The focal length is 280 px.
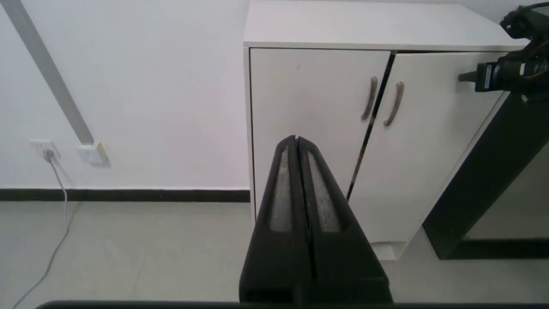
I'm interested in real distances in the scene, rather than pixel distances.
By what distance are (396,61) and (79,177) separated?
1.10m

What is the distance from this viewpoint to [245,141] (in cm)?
92.2

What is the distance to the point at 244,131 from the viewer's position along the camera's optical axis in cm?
88.6

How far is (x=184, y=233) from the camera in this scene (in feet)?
3.33

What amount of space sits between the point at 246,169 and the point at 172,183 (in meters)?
0.29

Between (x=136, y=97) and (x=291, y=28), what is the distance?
1.755 ft

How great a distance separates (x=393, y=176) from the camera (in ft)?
2.18

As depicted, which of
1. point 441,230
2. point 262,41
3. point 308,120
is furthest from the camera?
point 441,230

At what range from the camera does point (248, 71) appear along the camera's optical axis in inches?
18.09

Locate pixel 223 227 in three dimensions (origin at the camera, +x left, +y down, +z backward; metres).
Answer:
(0.185, 0.257, -1.038)

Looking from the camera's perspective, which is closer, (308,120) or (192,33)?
(308,120)

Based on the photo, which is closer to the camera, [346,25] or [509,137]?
[346,25]

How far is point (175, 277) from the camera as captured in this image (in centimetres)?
90.3

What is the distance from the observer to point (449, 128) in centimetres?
57.1

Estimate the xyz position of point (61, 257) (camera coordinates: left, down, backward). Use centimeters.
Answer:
(72.0, 33.9, -94.7)

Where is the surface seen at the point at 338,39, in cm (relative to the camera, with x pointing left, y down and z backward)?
(-10.2, -18.6, -44.6)

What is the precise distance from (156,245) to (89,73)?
58.7 centimetres

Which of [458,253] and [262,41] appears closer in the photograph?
[262,41]

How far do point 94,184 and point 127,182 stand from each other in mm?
129

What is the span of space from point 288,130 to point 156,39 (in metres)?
0.43

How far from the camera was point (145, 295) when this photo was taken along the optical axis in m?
0.84

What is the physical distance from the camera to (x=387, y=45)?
0.45 meters

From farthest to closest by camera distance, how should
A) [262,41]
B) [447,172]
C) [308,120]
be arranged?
[447,172]
[308,120]
[262,41]
